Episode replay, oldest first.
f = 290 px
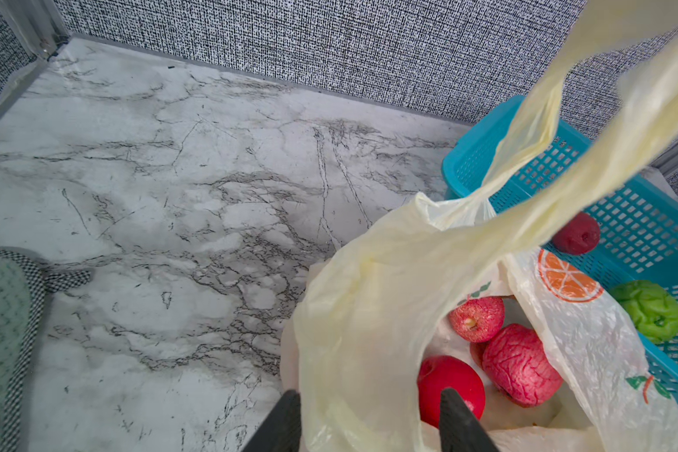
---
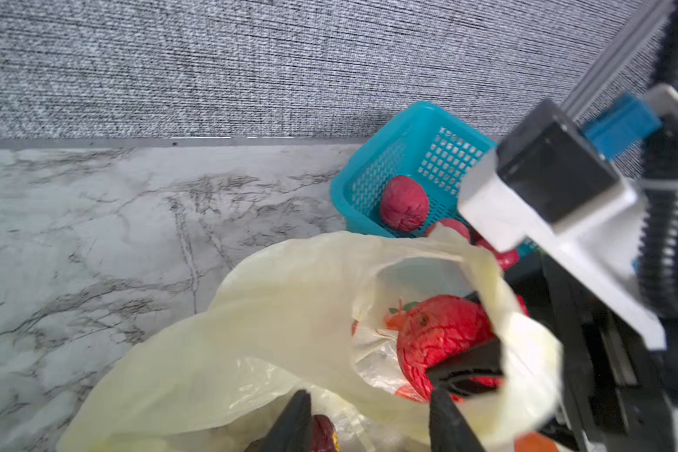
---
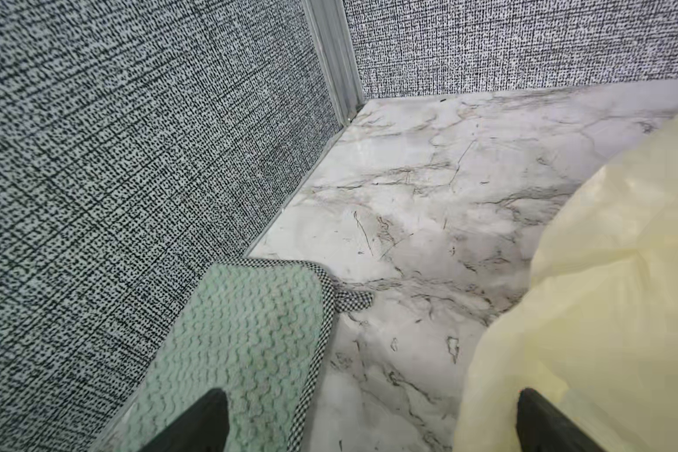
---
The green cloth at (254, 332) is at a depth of 20.3 centimeters.
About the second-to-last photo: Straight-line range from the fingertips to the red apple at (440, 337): 7.1 centimeters.
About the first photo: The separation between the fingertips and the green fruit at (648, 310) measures 43.6 centimeters.
